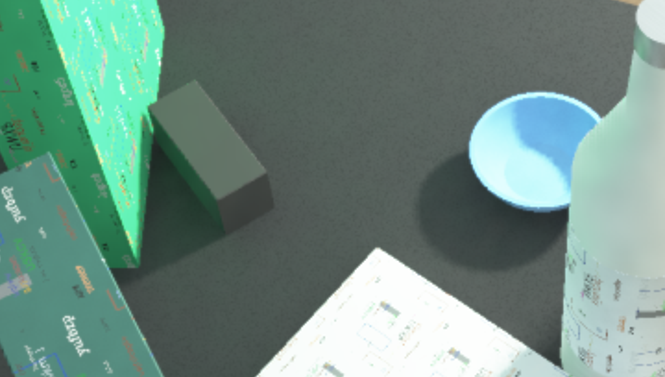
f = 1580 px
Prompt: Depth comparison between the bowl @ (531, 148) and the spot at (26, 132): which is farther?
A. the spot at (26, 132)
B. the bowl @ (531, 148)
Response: B

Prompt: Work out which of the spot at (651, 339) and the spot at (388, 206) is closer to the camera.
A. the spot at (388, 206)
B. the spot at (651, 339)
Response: B

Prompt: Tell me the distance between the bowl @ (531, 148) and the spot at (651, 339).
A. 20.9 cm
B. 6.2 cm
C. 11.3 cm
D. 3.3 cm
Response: A

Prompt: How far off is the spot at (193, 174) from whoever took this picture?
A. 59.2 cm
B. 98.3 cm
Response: B

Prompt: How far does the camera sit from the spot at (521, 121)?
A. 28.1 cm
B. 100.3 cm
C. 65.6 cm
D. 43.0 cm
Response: B

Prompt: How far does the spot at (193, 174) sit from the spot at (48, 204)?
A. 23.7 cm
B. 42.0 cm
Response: A

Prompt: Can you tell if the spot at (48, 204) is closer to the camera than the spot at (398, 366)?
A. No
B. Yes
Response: B

